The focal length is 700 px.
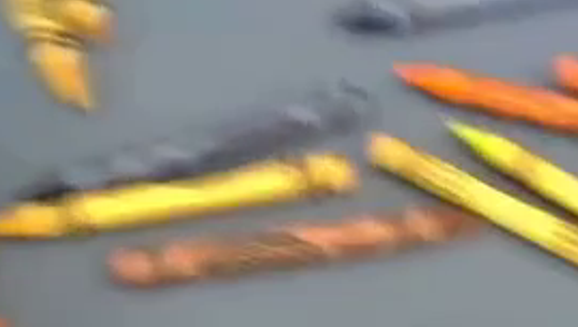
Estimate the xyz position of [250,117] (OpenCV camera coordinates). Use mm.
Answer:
(-10, -12, 195)

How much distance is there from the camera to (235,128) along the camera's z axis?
0.618 ft

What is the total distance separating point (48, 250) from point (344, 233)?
0.07 m

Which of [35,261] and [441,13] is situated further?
[441,13]

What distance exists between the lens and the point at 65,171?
7.39 inches

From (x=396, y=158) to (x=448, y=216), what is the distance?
2.0cm

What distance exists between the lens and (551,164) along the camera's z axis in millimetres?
181

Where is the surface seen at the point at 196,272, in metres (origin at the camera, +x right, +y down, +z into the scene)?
(-0.022, 0.027, 0.170)

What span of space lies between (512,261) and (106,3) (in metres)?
0.14

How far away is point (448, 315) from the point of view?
0.551 feet

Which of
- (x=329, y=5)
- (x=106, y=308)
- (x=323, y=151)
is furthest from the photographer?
(x=329, y=5)

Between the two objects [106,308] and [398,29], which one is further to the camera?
[398,29]

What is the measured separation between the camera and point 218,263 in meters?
0.17

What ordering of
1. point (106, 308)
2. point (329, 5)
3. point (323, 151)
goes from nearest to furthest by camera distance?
point (106, 308) < point (323, 151) < point (329, 5)

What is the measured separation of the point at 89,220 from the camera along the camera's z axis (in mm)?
175

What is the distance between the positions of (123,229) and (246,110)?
0.152ft

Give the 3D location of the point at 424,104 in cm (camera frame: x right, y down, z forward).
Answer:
(3.8, -1.6, 19.7)

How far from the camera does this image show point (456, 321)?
0.17 metres

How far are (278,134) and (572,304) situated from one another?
0.09 metres

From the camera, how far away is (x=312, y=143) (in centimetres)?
19.1

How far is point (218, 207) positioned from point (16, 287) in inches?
2.07

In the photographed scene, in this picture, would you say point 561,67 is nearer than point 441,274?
No

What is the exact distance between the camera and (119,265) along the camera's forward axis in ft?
0.56
